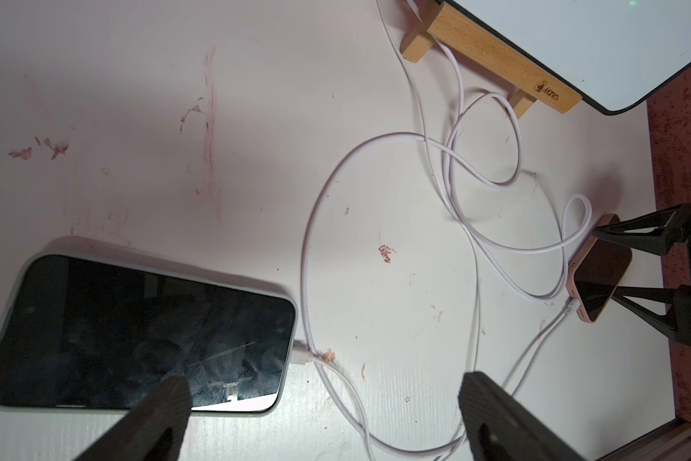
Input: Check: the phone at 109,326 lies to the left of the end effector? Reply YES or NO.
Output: YES.
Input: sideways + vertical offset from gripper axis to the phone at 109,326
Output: Left by 11.8 cm; down by 2.8 cm.
